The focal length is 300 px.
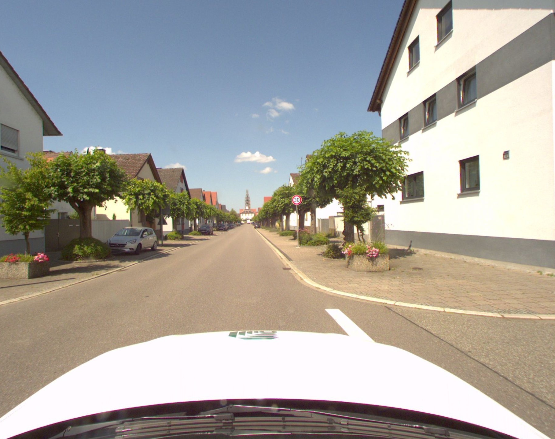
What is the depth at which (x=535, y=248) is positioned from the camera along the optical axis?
8.35 m

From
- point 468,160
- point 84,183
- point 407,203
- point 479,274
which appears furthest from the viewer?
point 407,203

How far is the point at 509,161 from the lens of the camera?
900cm

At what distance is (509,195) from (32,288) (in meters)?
13.5

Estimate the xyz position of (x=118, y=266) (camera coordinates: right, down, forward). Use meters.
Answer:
(-6.77, 1.98, 11.92)

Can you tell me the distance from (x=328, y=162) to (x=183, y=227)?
1566 inches

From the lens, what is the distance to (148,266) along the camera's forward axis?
12.2m

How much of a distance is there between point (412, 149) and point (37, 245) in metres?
18.7

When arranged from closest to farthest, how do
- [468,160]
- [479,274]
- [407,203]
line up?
[479,274] < [468,160] < [407,203]

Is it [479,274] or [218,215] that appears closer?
[479,274]

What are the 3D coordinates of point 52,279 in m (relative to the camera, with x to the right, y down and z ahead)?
(-7.21, 1.89, 8.78)

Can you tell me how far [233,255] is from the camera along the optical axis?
1469 cm

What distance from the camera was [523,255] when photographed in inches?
341

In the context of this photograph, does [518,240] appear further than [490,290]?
Yes

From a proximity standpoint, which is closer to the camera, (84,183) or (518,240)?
(518,240)

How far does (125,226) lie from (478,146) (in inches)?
965

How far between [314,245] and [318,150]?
9.08 metres

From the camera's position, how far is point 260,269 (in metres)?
10.5

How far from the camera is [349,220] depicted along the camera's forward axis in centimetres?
977

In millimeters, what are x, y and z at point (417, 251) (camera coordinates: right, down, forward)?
(6042, 1371, 13721)

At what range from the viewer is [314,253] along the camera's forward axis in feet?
50.0

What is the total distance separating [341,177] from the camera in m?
10.4

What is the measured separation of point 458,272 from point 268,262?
6433 mm
